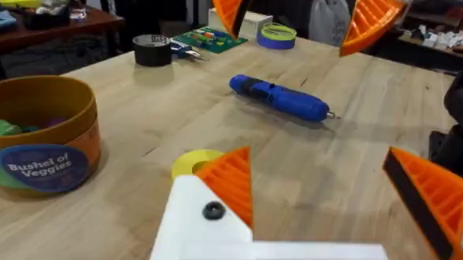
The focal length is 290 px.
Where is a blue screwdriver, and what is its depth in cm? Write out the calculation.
Position in the image: (278, 98)
Opposite edges: (229, 81), (332, 115)
Apparent size = √((332 − 229)² + (115 − 81)²) = 108 px
Physical size ≈ 21.8 cm
Depth = focal length × physical size / apparent size = 290 × 21.8 / 108 = 58.5 cm
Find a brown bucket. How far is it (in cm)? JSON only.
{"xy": [45, 133], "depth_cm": 29.2}
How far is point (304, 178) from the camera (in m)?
0.417
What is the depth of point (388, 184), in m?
0.426
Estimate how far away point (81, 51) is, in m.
3.018
